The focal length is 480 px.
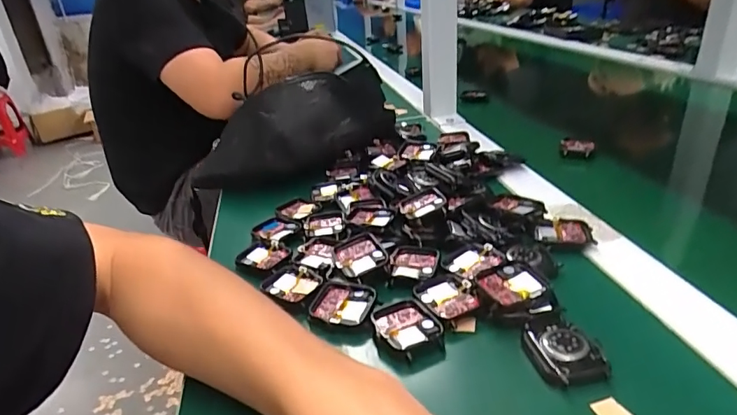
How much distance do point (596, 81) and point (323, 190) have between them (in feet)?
4.12

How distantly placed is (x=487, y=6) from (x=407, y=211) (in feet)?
4.88

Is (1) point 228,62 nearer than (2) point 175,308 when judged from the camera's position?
No

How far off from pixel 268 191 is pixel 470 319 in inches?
12.56

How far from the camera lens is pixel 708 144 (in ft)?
2.68

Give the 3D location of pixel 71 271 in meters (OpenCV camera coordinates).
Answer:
(-0.184, 0.039, 0.284)

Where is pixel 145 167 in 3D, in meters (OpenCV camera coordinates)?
(-0.536, -0.096, 1.120)

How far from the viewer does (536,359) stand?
27.9cm

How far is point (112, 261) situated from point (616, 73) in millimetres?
1457

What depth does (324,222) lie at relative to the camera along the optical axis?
44.6cm

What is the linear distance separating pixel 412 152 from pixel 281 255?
218mm

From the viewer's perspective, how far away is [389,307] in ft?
1.07

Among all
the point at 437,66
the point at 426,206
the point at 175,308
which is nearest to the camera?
the point at 175,308

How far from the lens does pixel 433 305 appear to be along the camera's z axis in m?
0.33

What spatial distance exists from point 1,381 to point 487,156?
0.44 meters

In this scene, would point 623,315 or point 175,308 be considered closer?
point 175,308

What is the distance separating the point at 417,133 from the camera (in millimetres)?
630

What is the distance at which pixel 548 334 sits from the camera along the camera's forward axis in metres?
0.29

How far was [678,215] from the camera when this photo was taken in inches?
35.07

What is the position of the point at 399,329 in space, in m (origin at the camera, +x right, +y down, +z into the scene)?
(0.020, 0.078, 0.308)

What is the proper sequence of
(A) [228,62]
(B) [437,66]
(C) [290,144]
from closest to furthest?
(C) [290,144] < (B) [437,66] < (A) [228,62]

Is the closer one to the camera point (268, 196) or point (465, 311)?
point (465, 311)

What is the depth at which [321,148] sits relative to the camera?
0.51 meters
